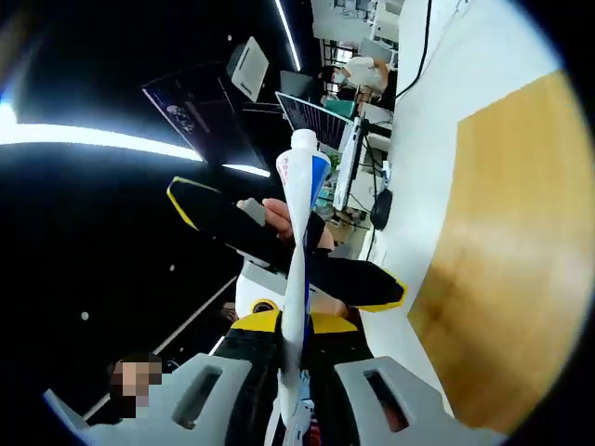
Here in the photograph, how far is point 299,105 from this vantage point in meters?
0.591

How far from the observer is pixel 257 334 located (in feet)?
0.256

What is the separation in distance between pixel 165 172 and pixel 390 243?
2599mm

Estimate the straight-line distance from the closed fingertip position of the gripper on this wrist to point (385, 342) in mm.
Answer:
167

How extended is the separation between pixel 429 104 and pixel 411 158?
0.352 ft

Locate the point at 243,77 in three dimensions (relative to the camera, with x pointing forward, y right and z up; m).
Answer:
(2.260, -0.773, 2.167)

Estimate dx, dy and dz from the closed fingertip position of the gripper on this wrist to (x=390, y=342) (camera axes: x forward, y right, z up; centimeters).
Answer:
(6.4, 10.8, -9.5)

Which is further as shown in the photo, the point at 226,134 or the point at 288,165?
the point at 226,134

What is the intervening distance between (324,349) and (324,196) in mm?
4096

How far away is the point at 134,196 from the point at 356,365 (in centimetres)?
248.1

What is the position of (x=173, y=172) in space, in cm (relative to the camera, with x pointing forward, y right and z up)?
(217.7, -160.8, 66.8)

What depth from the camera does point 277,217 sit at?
17.5 cm

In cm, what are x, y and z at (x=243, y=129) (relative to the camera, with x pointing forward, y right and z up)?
(71.8, -21.2, 38.1)

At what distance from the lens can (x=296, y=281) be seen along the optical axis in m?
0.086

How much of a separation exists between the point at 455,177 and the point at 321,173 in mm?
116

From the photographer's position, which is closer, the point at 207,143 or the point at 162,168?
the point at 207,143

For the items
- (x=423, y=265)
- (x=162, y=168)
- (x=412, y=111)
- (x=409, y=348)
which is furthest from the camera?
(x=162, y=168)

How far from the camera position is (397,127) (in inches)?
15.88

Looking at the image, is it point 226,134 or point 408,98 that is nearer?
point 408,98

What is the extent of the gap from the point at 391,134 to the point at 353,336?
53.6 cm

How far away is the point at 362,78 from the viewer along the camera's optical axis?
1.546 metres

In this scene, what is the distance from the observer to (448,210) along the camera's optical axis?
12.3 cm

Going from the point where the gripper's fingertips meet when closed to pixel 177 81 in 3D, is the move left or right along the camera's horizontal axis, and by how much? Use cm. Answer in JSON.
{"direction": "left", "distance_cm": 41.1}

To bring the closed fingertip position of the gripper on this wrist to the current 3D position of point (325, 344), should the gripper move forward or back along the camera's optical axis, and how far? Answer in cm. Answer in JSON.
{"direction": "back", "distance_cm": 5.7}

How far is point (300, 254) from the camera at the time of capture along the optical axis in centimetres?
9.1

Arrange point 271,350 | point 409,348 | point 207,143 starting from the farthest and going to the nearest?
point 207,143 → point 409,348 → point 271,350

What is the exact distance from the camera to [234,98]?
547 millimetres
